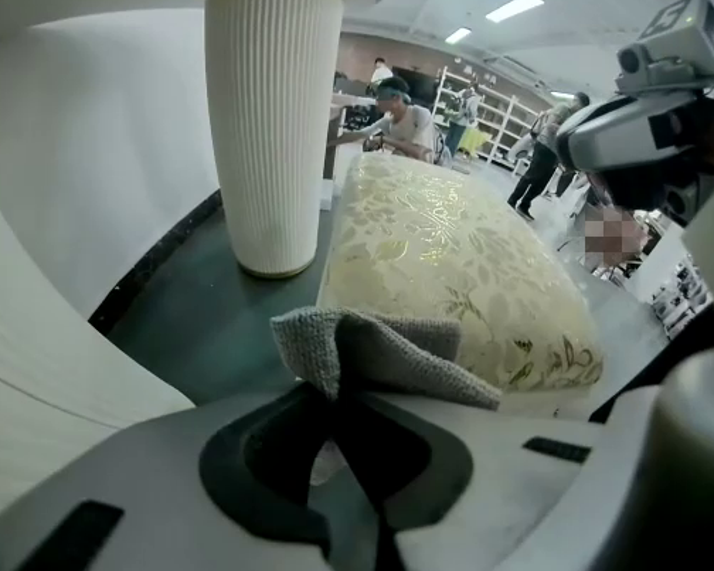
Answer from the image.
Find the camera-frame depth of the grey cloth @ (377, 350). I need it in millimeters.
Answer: The distance from the camera to the grey cloth @ (377, 350) comes out to 96 millimetres.
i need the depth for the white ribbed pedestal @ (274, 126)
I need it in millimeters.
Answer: The white ribbed pedestal @ (274, 126) appears at a camera distance of 330 millimetres.
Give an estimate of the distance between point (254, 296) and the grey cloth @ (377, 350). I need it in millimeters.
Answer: Straight-line distance, point (254, 296) to the grey cloth @ (377, 350): 564 millimetres.
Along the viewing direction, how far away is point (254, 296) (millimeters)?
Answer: The depth of point (254, 296) is 571 millimetres.
